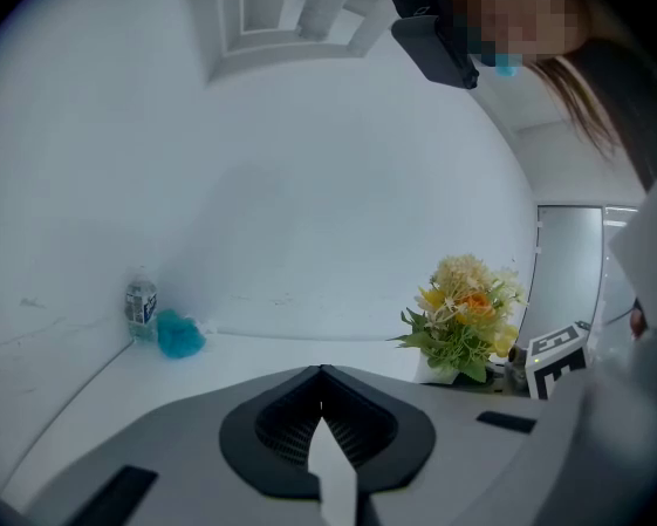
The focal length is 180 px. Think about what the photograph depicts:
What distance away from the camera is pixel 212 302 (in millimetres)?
447

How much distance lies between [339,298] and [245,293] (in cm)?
27.9

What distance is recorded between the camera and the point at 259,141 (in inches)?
15.42

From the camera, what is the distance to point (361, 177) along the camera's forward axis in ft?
1.479

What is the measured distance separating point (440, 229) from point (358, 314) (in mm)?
380

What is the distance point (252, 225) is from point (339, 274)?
27.6 cm

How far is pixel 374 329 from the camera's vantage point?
1.859ft

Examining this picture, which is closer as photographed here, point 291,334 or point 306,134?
point 306,134

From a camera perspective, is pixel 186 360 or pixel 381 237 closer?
pixel 186 360

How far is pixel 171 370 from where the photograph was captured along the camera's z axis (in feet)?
0.795

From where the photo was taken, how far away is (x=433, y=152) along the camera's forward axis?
468 mm

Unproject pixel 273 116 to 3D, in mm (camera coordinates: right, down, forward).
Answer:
(-137, -389, 380)

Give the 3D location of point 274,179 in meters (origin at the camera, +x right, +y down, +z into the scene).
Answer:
(-0.136, -0.217, 0.423)

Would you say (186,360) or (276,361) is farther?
(276,361)

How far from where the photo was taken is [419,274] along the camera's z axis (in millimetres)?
534

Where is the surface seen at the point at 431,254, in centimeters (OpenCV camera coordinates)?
(32.9, -2.9, 52.7)

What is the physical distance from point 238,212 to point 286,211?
0.130m

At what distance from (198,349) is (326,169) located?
1.844ft

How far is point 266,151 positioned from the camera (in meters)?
0.402

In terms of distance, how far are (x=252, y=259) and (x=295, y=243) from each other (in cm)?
13.2

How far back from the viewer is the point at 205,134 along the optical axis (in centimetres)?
35.7
